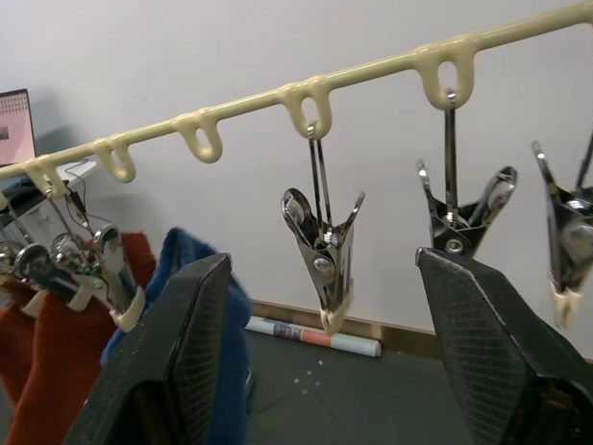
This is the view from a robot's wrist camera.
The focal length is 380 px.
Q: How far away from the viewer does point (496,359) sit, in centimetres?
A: Looking through the camera, point (496,359) is about 6.8 cm away.
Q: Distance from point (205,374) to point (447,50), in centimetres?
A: The 3D distance between point (447,50) and point (205,374) comes to 17.1 cm.
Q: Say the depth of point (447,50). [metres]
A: Point (447,50) has a depth from the camera of 0.172 m.
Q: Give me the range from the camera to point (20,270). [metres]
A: In camera coordinates, point (20,270) has a depth of 0.194 m.
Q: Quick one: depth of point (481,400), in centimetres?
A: The z-distance from the camera to point (481,400) is 7.3 cm.
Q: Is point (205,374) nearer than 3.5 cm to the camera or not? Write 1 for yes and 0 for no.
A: 0
